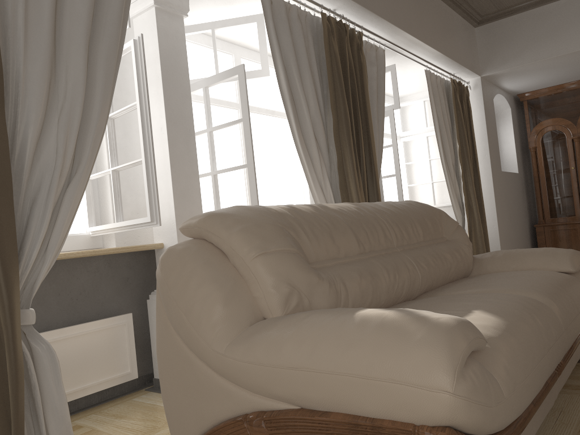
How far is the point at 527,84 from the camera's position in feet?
20.4

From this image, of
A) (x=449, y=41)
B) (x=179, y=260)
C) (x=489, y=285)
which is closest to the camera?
(x=179, y=260)

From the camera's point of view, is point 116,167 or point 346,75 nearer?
point 116,167

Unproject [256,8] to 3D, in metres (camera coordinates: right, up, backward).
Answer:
(-0.22, 1.40, -3.36)

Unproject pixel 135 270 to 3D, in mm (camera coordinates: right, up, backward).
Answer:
(-888, -305, -2890)

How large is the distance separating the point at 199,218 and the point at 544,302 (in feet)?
4.25

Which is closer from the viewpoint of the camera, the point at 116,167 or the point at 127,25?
the point at 127,25

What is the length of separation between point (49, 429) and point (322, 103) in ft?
7.80

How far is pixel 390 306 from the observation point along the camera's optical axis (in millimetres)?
1986

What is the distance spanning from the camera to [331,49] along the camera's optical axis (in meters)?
3.31

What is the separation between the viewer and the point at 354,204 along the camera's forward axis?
2.29m

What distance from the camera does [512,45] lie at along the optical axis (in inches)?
213

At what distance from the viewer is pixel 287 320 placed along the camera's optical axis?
4.47ft

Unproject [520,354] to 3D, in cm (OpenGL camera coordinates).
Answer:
(63, -37, -137)

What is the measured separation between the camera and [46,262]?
1.76 m

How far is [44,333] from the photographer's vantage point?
2.34m

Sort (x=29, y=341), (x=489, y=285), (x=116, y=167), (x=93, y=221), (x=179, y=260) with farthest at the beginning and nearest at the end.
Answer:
1. (x=93, y=221)
2. (x=116, y=167)
3. (x=489, y=285)
4. (x=29, y=341)
5. (x=179, y=260)

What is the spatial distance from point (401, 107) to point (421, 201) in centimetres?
119

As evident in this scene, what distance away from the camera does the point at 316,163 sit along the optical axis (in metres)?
3.18

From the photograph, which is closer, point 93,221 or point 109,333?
point 109,333

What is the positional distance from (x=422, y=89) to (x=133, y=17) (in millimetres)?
3976

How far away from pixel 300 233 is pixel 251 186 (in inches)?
48.9

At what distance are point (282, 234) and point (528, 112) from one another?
20.1ft
